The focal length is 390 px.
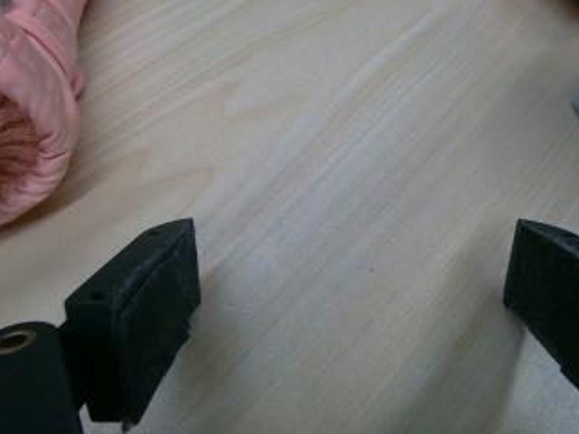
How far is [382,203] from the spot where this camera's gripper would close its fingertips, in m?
0.01

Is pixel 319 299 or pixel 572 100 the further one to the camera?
pixel 572 100

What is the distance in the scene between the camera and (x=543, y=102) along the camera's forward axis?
12.9 centimetres

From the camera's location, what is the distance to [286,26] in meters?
0.15

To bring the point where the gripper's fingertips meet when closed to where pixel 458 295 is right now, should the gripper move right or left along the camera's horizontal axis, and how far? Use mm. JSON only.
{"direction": "right", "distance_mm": 26}

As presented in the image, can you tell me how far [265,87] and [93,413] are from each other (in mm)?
110

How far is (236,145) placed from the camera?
0.13 m

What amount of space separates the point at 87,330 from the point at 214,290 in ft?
0.15

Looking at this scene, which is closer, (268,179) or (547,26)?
(268,179)

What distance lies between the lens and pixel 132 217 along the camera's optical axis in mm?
118

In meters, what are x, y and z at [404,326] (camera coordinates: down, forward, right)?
(0.028, 0.097, 0.029)

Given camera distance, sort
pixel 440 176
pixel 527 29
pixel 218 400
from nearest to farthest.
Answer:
pixel 218 400 → pixel 440 176 → pixel 527 29

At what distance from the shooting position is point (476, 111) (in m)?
0.13

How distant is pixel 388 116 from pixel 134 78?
0.299 ft

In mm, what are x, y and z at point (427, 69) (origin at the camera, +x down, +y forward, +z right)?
(-54, 139, 50)

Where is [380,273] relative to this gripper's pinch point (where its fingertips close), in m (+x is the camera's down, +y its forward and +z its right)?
(0.008, -0.008, 0.007)

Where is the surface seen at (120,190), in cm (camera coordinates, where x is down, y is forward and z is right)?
(-0.8, 12.2, -5.1)

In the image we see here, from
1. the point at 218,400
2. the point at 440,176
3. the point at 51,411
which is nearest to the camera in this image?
the point at 51,411

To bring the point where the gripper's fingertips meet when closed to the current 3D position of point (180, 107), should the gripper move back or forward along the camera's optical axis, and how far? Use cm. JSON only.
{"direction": "forward", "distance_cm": 2.5}

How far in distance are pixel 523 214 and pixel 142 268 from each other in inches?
4.03

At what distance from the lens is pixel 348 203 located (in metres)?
0.12

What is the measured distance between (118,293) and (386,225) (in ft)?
0.24

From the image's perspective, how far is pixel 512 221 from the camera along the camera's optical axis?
4.28 inches

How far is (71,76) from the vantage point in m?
0.12

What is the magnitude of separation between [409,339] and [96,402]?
0.07 m

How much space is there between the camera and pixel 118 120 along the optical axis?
136 millimetres
